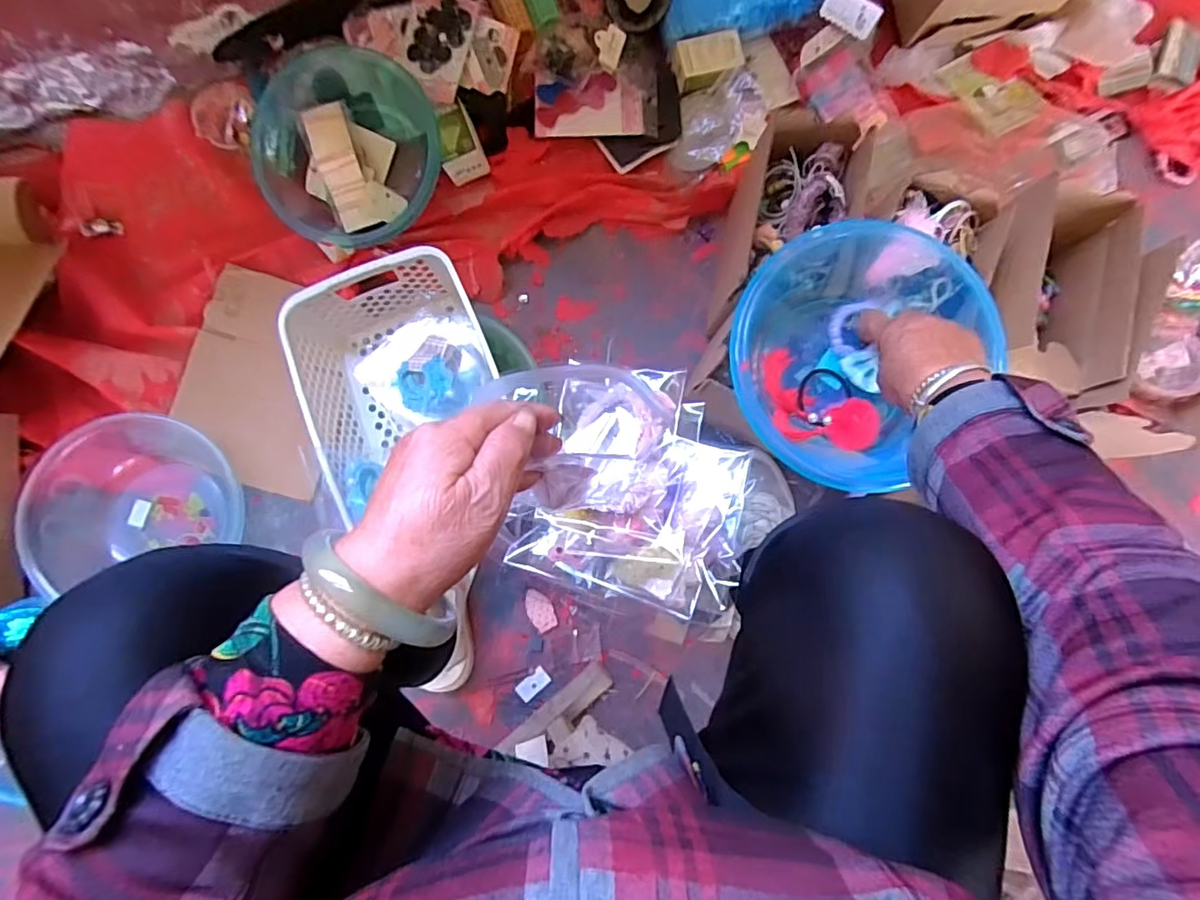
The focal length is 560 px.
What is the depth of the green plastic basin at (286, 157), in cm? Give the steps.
Edge pixels: (348, 43), (348, 249)
Actual size ≈ 25.6 cm
Size in pixels = 249 − 43 = 206 px
Distance = focal length × actual size / size in pixels = 560 × 25.6 / 206 = 69.6 cm
